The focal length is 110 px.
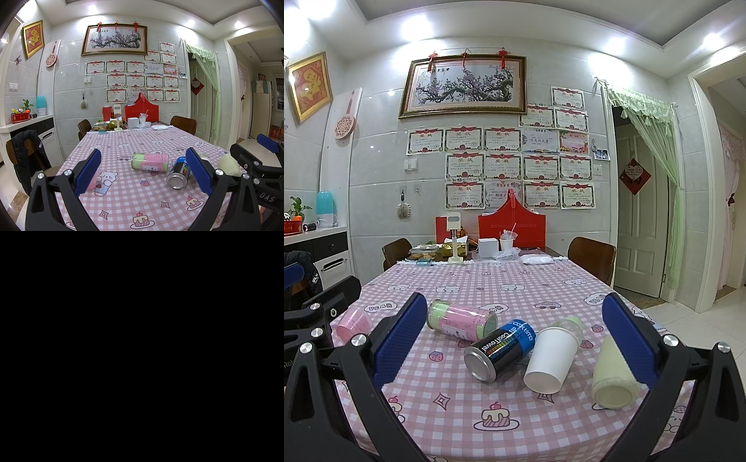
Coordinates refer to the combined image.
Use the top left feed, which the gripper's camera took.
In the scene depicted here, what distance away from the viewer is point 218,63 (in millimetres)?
1755

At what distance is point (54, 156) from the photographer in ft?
3.560

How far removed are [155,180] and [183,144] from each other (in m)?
0.368

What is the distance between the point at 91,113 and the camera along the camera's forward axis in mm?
1352

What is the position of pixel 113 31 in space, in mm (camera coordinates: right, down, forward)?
(-442, -1307, 1208)

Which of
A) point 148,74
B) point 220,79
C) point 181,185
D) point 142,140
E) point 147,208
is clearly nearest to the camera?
point 147,208

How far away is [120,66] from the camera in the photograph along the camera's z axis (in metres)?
1.354

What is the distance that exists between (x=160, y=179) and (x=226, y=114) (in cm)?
225.2

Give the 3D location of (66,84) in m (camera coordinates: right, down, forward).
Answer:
(-1.052, -0.475, 1.196)

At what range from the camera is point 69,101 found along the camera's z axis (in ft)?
4.083

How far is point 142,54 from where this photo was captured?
138.9cm

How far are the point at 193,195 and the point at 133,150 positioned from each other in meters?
0.396

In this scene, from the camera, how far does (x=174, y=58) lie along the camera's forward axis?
152.5 cm

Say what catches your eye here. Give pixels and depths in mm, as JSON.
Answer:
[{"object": "cream cup", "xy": [229, 165], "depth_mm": 246}]

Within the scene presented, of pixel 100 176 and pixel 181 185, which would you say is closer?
pixel 181 185

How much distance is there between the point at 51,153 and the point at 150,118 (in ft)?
4.644

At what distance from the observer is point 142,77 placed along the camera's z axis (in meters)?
1.453

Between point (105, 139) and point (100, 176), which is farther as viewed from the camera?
point (105, 139)
